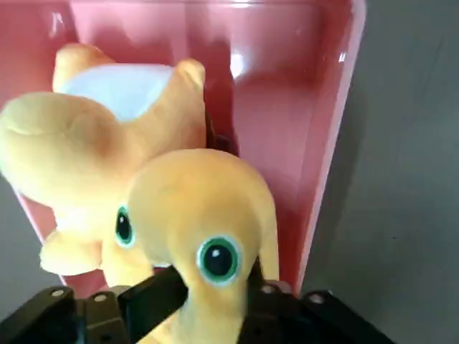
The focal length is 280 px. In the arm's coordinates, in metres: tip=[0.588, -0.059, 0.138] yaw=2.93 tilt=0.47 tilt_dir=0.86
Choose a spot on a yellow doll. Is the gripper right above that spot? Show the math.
Yellow doll: pixel (194, 237)
Where the gripper would land: (216, 266)
Gap right in the image ≈ -0.002 m
Gap up in the image ≈ 0.041 m
Image right, in the arm's axes = (cos(yaw), sin(yaw)) = (cos(2.93), sin(2.93)) = (-0.978, 0.210)
Image up, in the arm's axes = (-sin(yaw), cos(yaw)) = (-0.210, -0.978)
Move = gap right × image right + gap up × image up = -0.002 × (-0.978, 0.210) + 0.041 × (-0.210, -0.978) = (-0.007, -0.041) m
New position = tip + move = (0.588, -0.059) + (-0.007, -0.041) = (0.581, -0.100) m
Distance to move = √((-0.007)² + (-0.041)²) = 0.042 m
Lined up (within 0.02 m)? 0.042 ≥ 0.02, so no
